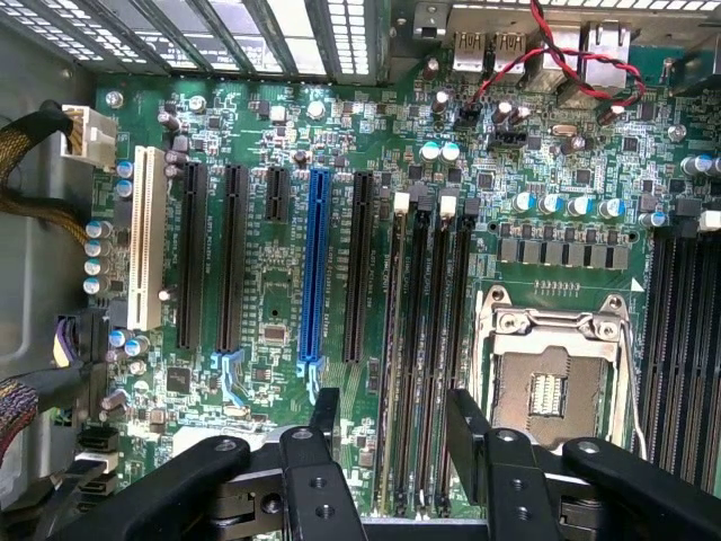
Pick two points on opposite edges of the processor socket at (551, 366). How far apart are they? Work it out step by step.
True size ≈ 6.7 cm
Edge pixels: (487, 366), (627, 368)
Size in the image = √((627 - 487)² + (368 - 366)²) = 140 px
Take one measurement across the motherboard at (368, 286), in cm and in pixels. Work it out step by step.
True size ≈ 27.1 cm
Edge pixels: (90, 293), (650, 280)
Size in the image = √((650 - 90)² + (293 - 280)²) = 560 px
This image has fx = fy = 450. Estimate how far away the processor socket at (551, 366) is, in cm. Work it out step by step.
Depth = focal length · true size / size in the image = 450 · 6.7 / 140 = 21.5 cm
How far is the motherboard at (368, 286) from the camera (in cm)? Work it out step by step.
Depth = focal length · true size / size in the image = 450 · 27.1 / 560 = 21.8 cm
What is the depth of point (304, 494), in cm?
8.2
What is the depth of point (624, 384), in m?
0.212
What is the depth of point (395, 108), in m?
0.213
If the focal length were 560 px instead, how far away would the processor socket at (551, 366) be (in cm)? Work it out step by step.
Depth = focal length · true size / size in the image = 560 · 6.7 / 140 = 26.8 cm
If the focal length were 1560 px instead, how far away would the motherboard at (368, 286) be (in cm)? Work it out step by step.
Depth = focal length · true size / size in the image = 1560 · 27.1 / 560 = 75.5 cm
